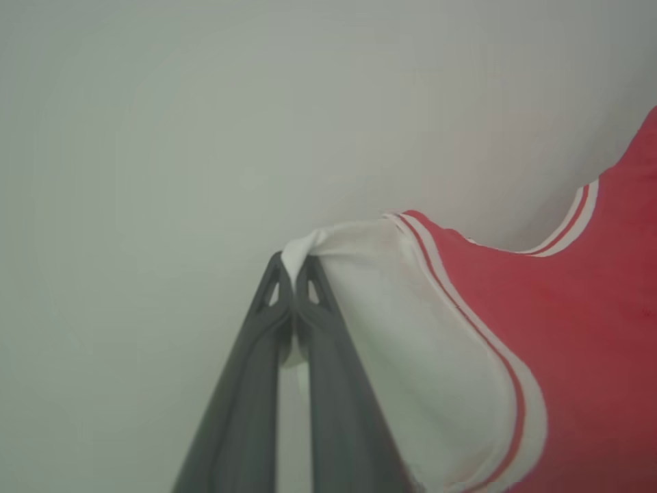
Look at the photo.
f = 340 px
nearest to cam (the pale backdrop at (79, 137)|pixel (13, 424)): The pale backdrop at (79, 137)
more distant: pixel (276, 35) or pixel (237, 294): Pixel (237, 294)
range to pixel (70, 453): 10.8 in
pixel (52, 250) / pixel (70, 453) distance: 7.5 in
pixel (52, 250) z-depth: 8.5 in
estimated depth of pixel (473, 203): 11.0 in
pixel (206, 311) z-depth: 10.1 in
